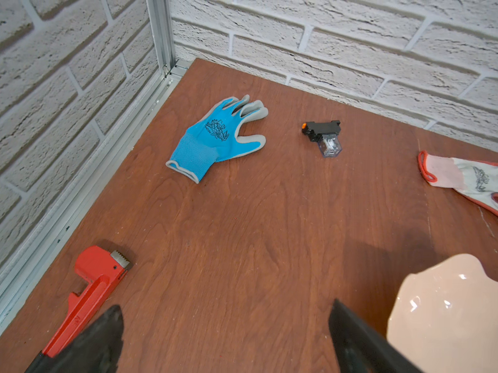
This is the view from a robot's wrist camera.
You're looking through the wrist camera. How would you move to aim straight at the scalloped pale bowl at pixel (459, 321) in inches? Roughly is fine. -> 12 inches right and 7 inches down.
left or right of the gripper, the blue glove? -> It's left for the blue glove.
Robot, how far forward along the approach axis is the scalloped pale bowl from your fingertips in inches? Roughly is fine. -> 4 inches ahead.
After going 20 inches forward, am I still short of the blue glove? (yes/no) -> No
